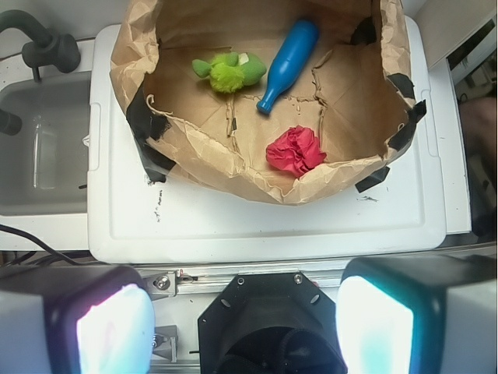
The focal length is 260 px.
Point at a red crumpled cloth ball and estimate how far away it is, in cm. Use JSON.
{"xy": [295, 150], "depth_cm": 26.3}
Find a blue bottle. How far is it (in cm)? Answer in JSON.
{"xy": [287, 54], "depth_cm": 28.3}
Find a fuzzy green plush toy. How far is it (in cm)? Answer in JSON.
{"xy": [227, 72], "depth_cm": 26.6}
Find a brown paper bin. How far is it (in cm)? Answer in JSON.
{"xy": [226, 160], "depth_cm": 16.9}
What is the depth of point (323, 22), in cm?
29.2
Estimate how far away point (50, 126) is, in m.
0.321
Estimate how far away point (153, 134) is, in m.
0.179
